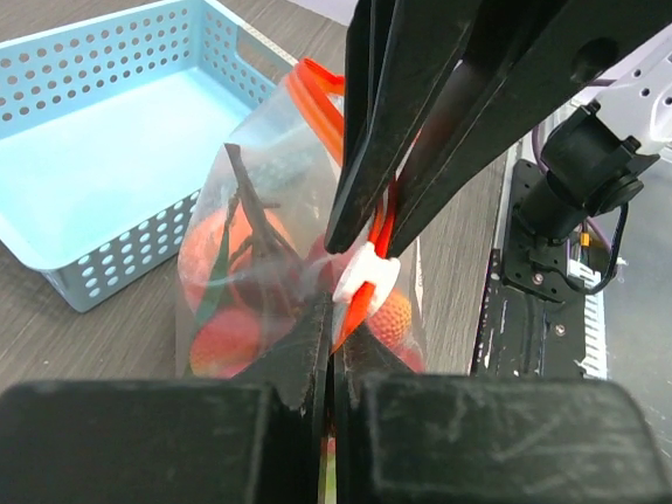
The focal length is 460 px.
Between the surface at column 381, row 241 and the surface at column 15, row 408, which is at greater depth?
surface at column 381, row 241
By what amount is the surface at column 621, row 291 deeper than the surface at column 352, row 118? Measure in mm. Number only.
362
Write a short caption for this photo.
Robot grippers handling a zip bag's slider
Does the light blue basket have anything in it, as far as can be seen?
No, the visible part of the basket is empty.
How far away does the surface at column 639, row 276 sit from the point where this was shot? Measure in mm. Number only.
522
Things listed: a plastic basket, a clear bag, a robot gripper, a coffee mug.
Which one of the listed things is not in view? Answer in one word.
Mug
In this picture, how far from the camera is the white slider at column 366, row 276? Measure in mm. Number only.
127
